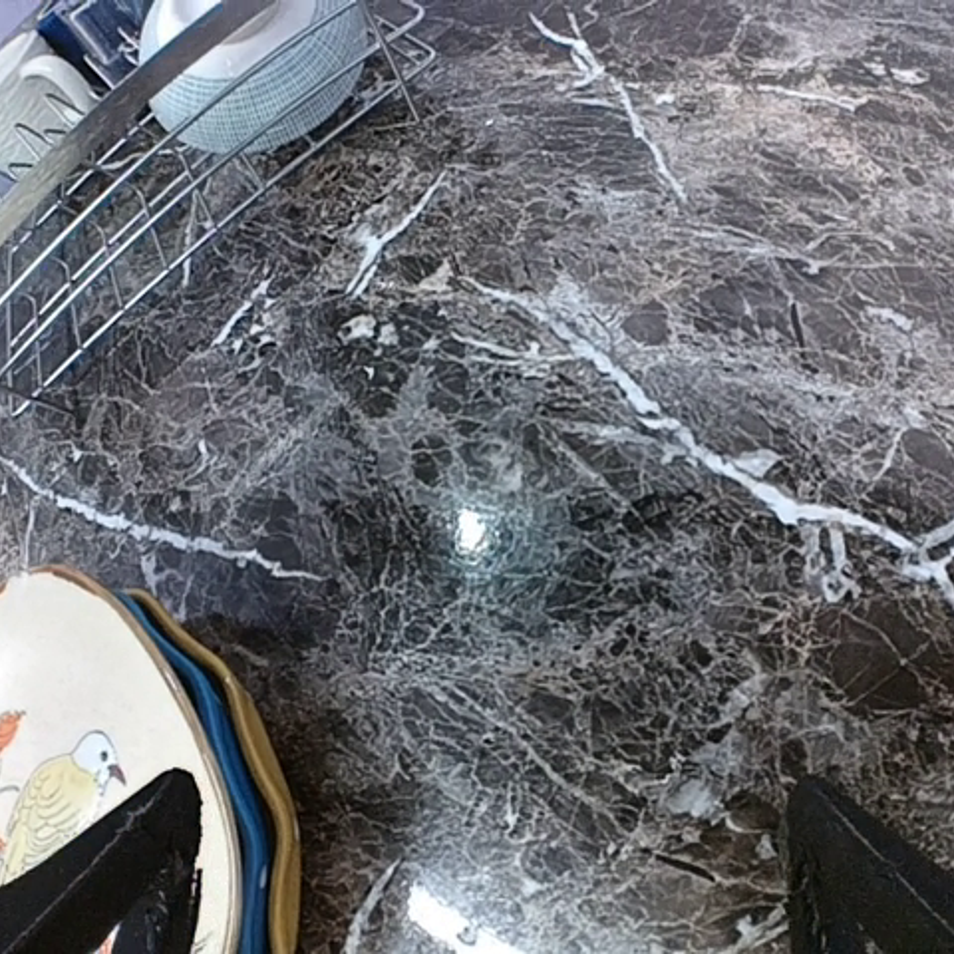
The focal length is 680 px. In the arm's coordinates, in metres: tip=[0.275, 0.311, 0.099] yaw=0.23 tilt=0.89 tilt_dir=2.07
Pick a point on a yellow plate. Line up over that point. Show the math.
Yellow plate: pixel (285, 875)
Where the gripper would land: (598, 789)
Error right in the picture ≈ -0.086 m
Error up in the picture ≈ -0.028 m
Picture right, in the arm's axes = (cos(yaw), sin(yaw)) = (cos(0.23), sin(0.23)) = (0.974, 0.228)
Picture up, in the arm's axes = (-sin(yaw), cos(yaw)) = (-0.228, 0.974)
Move = error right × picture right + error up × picture up = -0.086 × (0.974, 0.228) + (-0.028) × (-0.228, 0.974) = (-0.077, -0.047) m
Target = tip + move = (0.275, 0.311) + (-0.077, -0.047) = (0.198, 0.264) m
Length of the move = √((-0.077)² + (-0.047)²) = 0.090 m
Lined up before moving (within 0.02 m)? 0.090 ≥ 0.02, so no
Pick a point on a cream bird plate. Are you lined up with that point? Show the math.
Cream bird plate: pixel (52, 710)
Where the gripper would land: (598, 789)
Error right in the picture ≈ -0.186 m
Error up in the picture ≈ 0.014 m
Picture right, in the arm's axes = (cos(yaw), sin(yaw)) = (cos(0.23), sin(0.23)) = (0.974, 0.228)
Picture up, in the arm's axes = (-sin(yaw), cos(yaw)) = (-0.228, 0.974)
Move = error right × picture right + error up × picture up = -0.186 × (0.974, 0.228) + 0.014 × (-0.228, 0.974) = (-0.184, -0.029) m
Target = tip + move = (0.275, 0.311) + (-0.184, -0.029) = (0.091, 0.282) m
Length of the move = √((-0.184)² + (-0.029)²) = 0.186 m
Lined up (within 0.02 m)? 0.186 ≥ 0.02, so no
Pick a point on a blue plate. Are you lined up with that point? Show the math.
Blue plate: pixel (251, 815)
Where the gripper would land: (598, 789)
Error right in the picture ≈ -0.087 m
Error up in the picture ≈ -0.009 m
Picture right, in the arm's axes = (cos(yaw), sin(yaw)) = (cos(0.23), sin(0.23)) = (0.974, 0.228)
Picture up, in the arm's axes = (-sin(yaw), cos(yaw)) = (-0.228, 0.974)
Move = error right × picture right + error up × picture up = -0.087 × (0.974, 0.228) + (-0.009) × (-0.228, 0.974) = (-0.083, -0.029) m
Target = tip + move = (0.275, 0.311) + (-0.083, -0.029) = (0.192, 0.282) m
Length of the move = √((-0.083)² + (-0.029)²) = 0.088 m
Lined up (within 0.02 m)? 0.088 ≥ 0.02, so no
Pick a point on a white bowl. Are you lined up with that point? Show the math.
White bowl: pixel (313, 74)
Where the gripper would land: (598, 789)
Error right in the picture ≈ -0.088 m
Error up in the picture ≈ 0.267 m
Picture right, in the arm's axes = (cos(yaw), sin(yaw)) = (cos(0.23), sin(0.23)) = (0.974, 0.228)
Picture up, in the arm's axes = (-sin(yaw), cos(yaw)) = (-0.228, 0.974)
Move = error right × picture right + error up × picture up = -0.088 × (0.974, 0.228) + 0.267 × (-0.228, 0.974) = (-0.147, 0.240) m
Target = tip + move = (0.275, 0.311) + (-0.147, 0.240) = (0.128, 0.551) m
Length of the move = √((-0.147)² + 0.240²) = 0.281 m
Lined up (within 0.02 m)? 0.281 ≥ 0.02, so no
